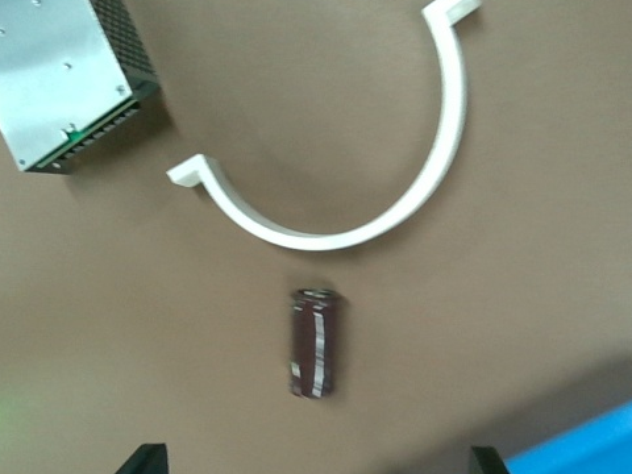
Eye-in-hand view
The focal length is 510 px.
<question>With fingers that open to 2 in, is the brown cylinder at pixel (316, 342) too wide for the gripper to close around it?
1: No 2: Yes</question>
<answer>1</answer>
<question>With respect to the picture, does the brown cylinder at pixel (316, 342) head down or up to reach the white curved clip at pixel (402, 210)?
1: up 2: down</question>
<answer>1</answer>
